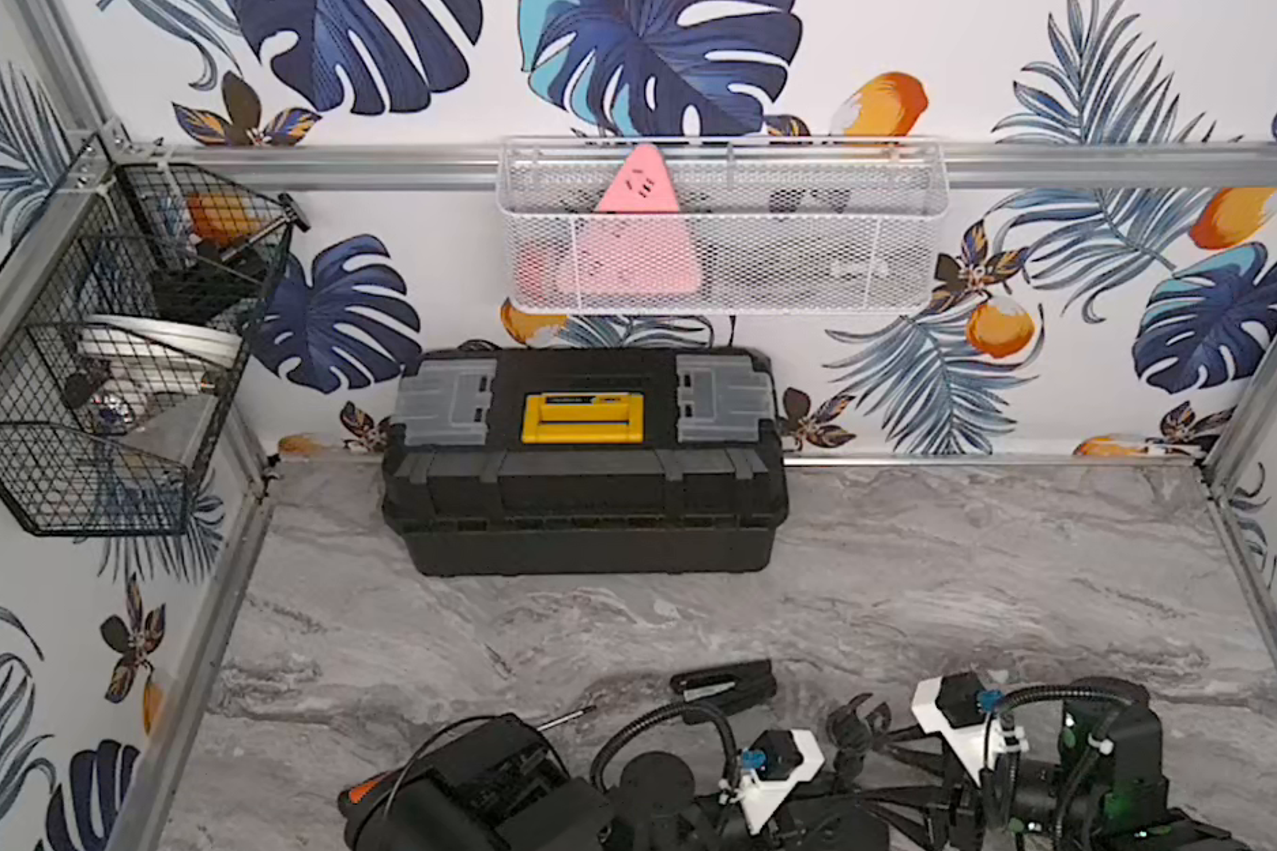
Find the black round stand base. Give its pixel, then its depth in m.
(832, 850), 0.918 m
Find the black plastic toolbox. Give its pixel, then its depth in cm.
(501, 460), 99.3 cm
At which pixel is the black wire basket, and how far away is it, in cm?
(89, 394), 85.3 cm
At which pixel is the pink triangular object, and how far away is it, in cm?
(635, 234), 93.8 cm
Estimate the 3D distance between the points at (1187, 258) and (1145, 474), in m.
0.273
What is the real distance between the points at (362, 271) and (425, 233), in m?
0.091
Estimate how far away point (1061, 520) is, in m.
1.183
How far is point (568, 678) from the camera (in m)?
1.044
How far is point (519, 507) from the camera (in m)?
1.027
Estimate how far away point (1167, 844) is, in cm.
66.7
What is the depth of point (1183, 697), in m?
1.037
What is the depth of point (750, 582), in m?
1.117
